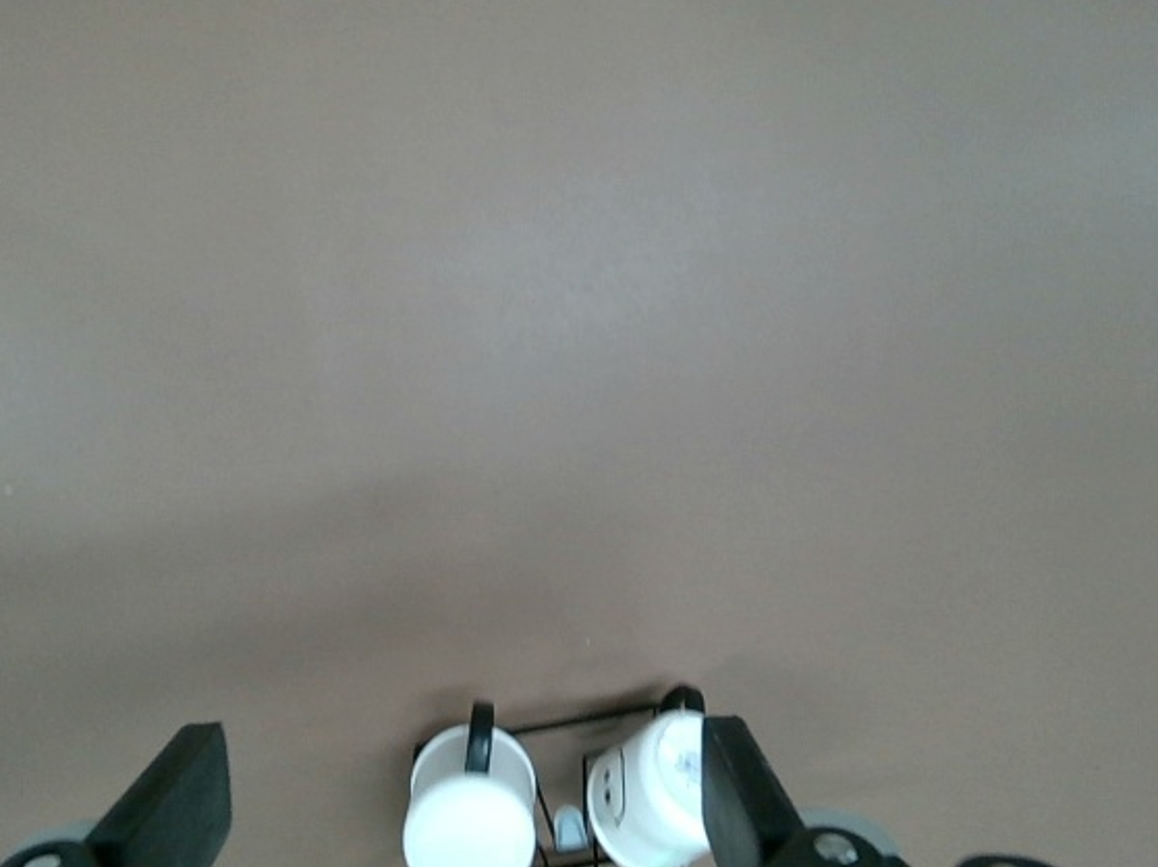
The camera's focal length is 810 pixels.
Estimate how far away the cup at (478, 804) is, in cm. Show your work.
Actual size ≈ 8.0 cm
Opposite edges: (409, 804), (532, 804)
Size in pixels = 532 - 409 = 123 px
Depth = focal length × actual size / size in pixels = 810 × 8.0 / 123 = 52.7 cm
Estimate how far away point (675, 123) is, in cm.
60.4
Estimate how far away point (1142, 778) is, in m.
0.670
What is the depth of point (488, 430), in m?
0.621
